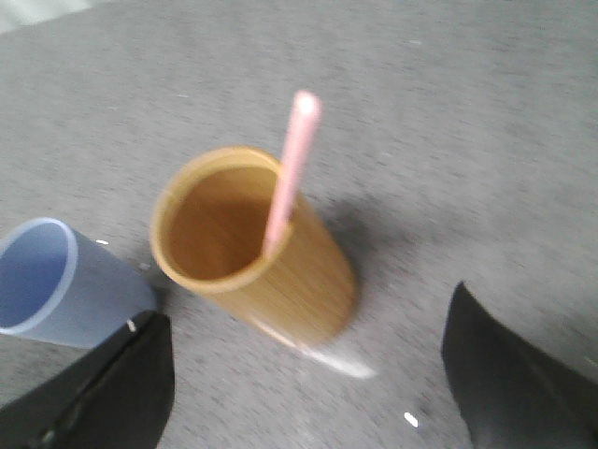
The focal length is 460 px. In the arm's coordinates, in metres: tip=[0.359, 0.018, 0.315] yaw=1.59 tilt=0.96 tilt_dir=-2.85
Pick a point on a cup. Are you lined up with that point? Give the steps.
Cup: at (295, 292)
Spot straight below the gripper: (426, 430)
Error right in the picture ≈ -0.047 m
Error up in the picture ≈ 0.060 m
Picture right, in the arm's axes = (cos(yaw), sin(yaw)) = (cos(1.59), sin(1.59)) = (-0.019, 1.000)
Picture up, in the arm's axes = (-sin(yaw), cos(yaw)) = (-1.000, -0.019)
Move = error right × picture right + error up × picture up = -0.047 × (-0.019, 1.000) + 0.060 × (-1.000, -0.019) = (-0.059, -0.048) m
New position = tip + move = (0.359, 0.018) + (-0.059, -0.048) = (0.300, -0.030) m
Distance to move = √((-0.059)² + (-0.048)²) = 0.076 m
Lined up (within 0.02 m)? 0.076 ≥ 0.02, so no
